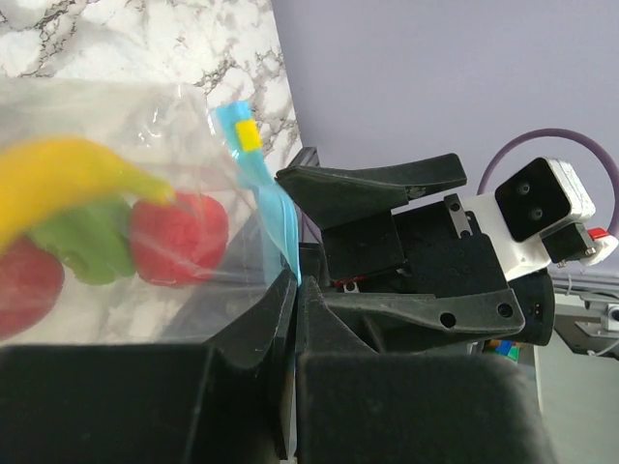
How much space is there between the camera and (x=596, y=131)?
0.584 metres

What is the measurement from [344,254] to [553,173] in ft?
0.424

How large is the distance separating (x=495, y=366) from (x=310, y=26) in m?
0.699

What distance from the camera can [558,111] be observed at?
0.585 metres

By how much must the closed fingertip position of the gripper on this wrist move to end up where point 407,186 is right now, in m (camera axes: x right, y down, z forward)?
(0.063, -0.048, 0.073)

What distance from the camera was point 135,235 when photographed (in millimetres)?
230

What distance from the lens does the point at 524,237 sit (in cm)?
22.8

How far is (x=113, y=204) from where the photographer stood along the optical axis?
22.6 centimetres

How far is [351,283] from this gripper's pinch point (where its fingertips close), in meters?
0.098

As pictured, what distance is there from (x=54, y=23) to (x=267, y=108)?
348 mm

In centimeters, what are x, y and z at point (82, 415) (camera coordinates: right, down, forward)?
(-1.9, 1.4, 3.0)

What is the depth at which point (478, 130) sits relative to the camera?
651 mm

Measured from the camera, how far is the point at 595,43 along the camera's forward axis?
516 mm

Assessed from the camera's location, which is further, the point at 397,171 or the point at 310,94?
the point at 310,94

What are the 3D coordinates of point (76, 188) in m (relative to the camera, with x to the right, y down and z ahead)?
(-0.135, -0.028, 0.216)

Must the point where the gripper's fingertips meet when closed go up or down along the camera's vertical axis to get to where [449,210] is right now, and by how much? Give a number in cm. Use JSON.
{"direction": "up", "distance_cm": 3.5}

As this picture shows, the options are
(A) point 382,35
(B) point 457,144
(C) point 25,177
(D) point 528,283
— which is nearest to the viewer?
(C) point 25,177

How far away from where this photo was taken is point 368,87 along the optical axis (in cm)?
67.0

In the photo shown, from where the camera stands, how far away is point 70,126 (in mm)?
312

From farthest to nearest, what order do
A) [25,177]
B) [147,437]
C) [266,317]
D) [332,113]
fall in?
[332,113]
[25,177]
[266,317]
[147,437]

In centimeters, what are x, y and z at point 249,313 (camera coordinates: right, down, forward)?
(-1.6, 2.0, 9.9)

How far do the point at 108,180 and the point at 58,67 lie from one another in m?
0.150

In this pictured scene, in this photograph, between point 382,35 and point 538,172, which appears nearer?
point 538,172

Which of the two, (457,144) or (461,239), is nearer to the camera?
(461,239)

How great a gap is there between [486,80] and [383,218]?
48.3 centimetres

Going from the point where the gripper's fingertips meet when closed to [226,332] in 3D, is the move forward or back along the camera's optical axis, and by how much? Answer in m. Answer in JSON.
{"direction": "back", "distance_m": 0.063}

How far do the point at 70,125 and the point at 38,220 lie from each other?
137mm
